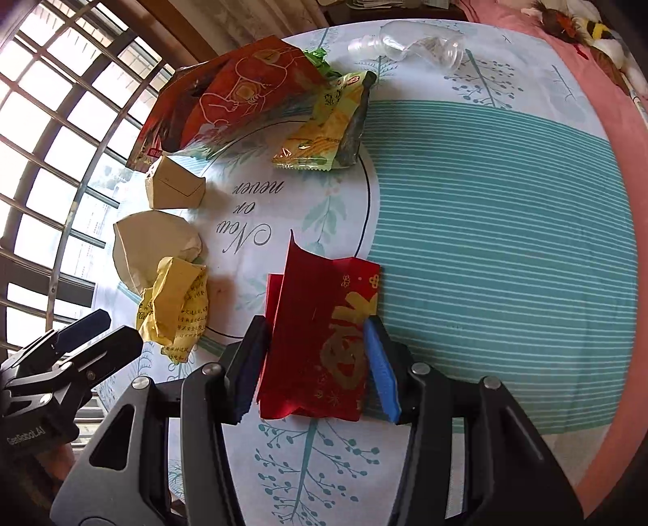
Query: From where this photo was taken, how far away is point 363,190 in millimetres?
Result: 158
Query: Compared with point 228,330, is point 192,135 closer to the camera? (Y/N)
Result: Y
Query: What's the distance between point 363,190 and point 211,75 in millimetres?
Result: 127
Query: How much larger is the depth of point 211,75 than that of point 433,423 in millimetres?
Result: 65
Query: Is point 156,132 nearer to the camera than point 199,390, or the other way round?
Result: point 199,390
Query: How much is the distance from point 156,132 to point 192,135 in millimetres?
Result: 30
